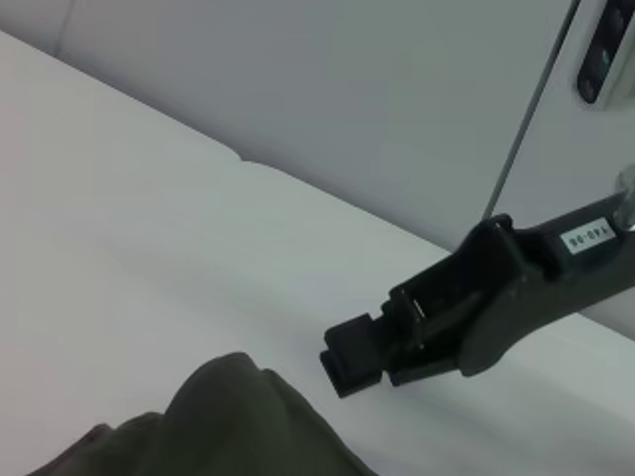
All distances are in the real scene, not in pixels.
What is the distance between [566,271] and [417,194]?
0.411m

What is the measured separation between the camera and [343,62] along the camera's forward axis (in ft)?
2.890

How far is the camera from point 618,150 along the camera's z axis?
0.812 m

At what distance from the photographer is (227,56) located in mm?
918

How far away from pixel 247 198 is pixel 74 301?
0.262 metres

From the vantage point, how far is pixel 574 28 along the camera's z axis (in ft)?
2.650

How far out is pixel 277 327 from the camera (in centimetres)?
62.4

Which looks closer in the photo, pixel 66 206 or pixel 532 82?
pixel 66 206

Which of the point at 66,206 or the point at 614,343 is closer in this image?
the point at 66,206

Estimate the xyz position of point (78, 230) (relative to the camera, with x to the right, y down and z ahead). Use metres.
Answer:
(-0.126, -0.005, 0.653)

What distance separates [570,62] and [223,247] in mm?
278

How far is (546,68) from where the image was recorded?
821 millimetres

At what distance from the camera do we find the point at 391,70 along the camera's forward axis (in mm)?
867

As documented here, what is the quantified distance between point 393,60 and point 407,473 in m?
0.409

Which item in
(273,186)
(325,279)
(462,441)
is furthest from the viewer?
(273,186)

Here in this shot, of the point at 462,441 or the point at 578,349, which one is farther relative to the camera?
the point at 578,349

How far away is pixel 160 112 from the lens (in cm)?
94.5

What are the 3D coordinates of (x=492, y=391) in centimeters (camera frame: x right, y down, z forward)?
(9.4, 8.2, 64.8)

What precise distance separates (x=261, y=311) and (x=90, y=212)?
0.120 m

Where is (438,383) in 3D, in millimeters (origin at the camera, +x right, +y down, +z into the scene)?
(63, 76, 632)

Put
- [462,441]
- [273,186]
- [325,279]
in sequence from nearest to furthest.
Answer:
1. [462,441]
2. [325,279]
3. [273,186]

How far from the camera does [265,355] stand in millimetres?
587

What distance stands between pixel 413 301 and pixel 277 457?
8.4 cm
